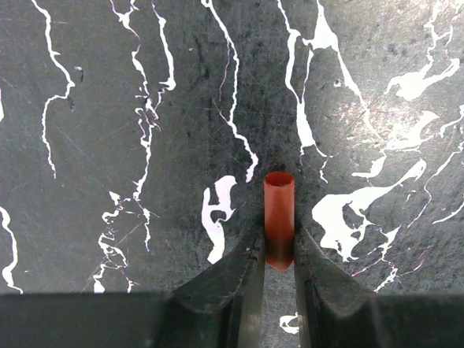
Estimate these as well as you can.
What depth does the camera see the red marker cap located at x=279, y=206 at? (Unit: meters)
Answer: 0.124m
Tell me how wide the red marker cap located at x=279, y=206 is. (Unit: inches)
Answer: 0.4in
